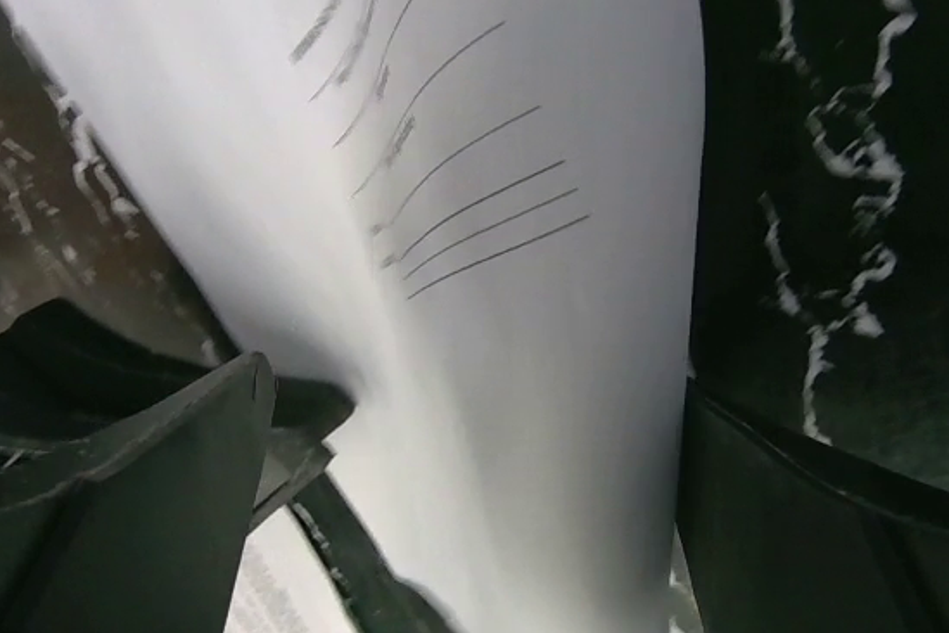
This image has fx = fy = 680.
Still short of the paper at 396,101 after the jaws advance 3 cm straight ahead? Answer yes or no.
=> Yes
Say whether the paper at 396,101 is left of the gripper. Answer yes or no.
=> Yes
